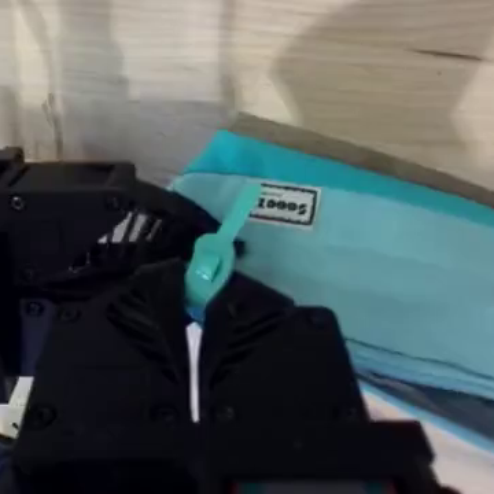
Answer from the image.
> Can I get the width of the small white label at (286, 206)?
roughly 2.5cm
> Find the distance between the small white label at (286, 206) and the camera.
I'd say 21.6cm.
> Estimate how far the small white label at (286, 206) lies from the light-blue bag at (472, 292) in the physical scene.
8.8cm or so.
